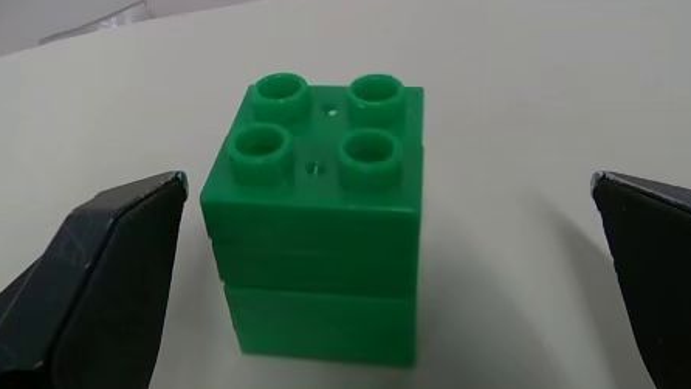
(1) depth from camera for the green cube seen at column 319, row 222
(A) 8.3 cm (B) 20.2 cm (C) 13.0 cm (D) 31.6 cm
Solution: A
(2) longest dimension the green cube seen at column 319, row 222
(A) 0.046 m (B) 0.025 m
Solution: A
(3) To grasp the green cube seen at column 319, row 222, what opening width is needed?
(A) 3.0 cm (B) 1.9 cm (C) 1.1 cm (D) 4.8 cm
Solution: A
